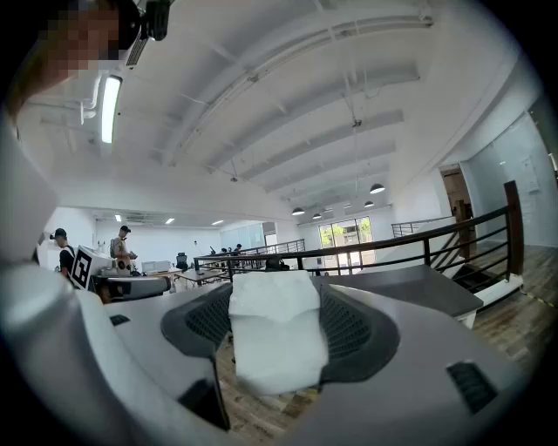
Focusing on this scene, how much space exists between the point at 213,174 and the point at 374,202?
25.635 feet

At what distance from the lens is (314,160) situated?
439.9 centimetres

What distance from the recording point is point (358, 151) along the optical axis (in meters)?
3.84

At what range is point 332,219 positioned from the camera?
22.997 ft

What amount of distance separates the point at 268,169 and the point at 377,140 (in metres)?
3.78

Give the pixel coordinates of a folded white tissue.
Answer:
(272, 335)

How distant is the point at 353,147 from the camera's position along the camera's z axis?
3.65 m

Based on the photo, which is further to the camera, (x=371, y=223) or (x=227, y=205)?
(x=371, y=223)

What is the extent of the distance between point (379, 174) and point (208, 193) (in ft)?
22.62

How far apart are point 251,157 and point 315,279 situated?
3889mm

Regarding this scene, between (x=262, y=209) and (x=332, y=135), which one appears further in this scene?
(x=262, y=209)

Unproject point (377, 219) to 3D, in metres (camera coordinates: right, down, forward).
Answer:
(5.418, -0.152, 6.325)

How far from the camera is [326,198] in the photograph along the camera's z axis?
709.4 centimetres

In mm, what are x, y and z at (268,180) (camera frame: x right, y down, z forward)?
(-473, -1830, 5584)

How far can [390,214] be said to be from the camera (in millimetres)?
5985

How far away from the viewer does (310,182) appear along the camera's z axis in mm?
5841

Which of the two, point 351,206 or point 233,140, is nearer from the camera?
point 233,140

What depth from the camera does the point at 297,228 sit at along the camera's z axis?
7579 millimetres
